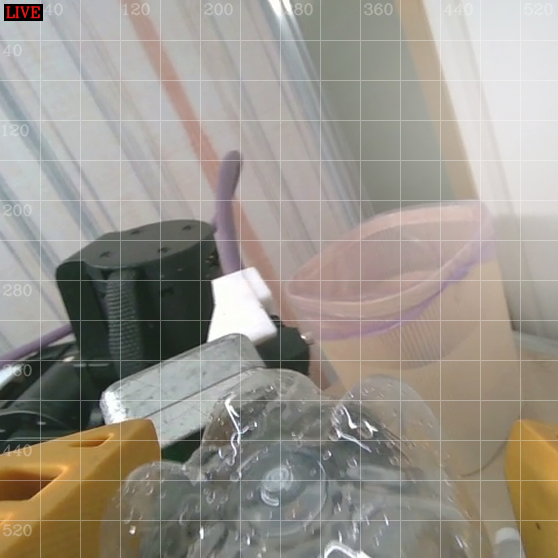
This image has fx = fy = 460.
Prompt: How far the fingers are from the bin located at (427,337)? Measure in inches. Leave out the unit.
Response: 16.9

